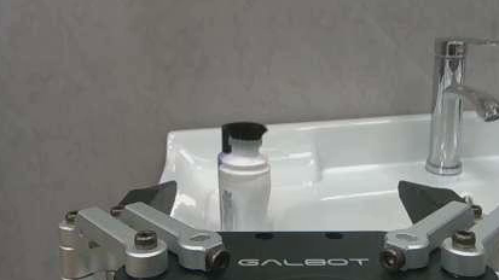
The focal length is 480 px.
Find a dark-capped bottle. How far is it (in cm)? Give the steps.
Location: (242, 180)
Edges: (218, 176), (270, 176)
Span in pixels = 270 - 218 = 52 px
Actual span: about 4.1 cm
Distance = focal length * actual span / span in pixels = 480 * 4.1 / 52 = 37.8 cm
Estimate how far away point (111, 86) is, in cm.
71.2
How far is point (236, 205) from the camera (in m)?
0.372
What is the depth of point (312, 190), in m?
0.647
